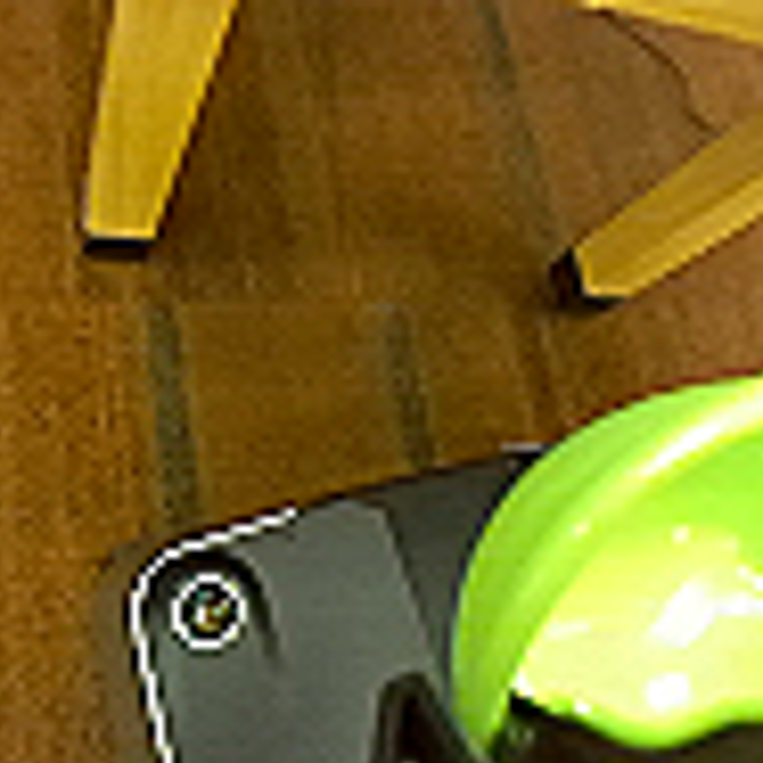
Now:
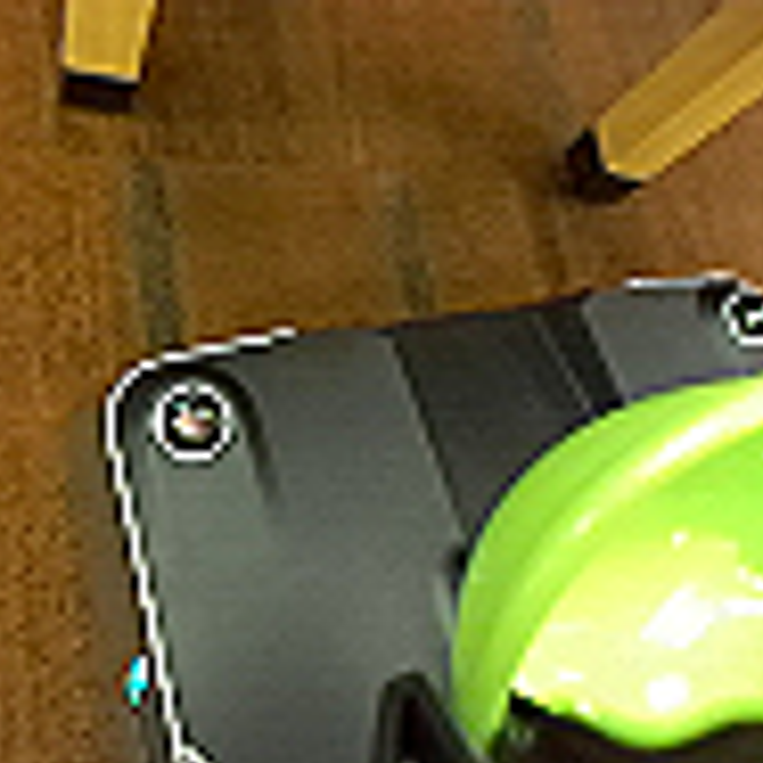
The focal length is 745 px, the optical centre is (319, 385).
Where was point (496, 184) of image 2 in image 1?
[484, 304]
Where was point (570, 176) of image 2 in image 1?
[553, 291]
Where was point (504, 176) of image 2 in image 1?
[492, 295]
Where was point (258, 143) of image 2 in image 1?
[264, 279]
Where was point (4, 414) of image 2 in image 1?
[35, 555]
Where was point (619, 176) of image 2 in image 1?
[601, 297]
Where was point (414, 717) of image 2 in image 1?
on the gripper
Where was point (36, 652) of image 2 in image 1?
out of view
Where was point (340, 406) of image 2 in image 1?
[339, 584]
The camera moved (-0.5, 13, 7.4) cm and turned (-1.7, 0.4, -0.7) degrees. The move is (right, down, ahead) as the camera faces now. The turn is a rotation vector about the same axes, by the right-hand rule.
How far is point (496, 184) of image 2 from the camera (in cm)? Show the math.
Match in image 1: (484, 304)
Lens distortion: small
With the camera's turn undone = (484, 304) rotated by (1.7, -0.4, 0.7) degrees = (480, 284)
Disparity in y = 284 - 184 = 100 px
Pixels from centre = 284 - 385 = -101 px
Depth = (focal length * move down - pixels from centre * move ahead) / disparity = (745 * 13 - (-101) * 7.4) / 100 = (9685 - (-747.4)) / 100 = 10432.4 / 100 = 104.3 cm
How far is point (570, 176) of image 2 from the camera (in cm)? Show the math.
Match in image 1: (553, 291)
Lens distortion: small
With the camera's turn undone = (553, 291) rotated by (1.7, -0.4, 0.7) degrees = (550, 272)
Disparity in y = 272 - 176 = 96 px
Pixels from centre = 272 - 385 = -113 px
Depth = (focal length * move down - pixels from centre * move ahead) / disparity = (745 * 13 - (-113) * 7.4) / 96 = (9685 - (-836.2)) / 96 = 10521.2 / 96 = 109.6 cm
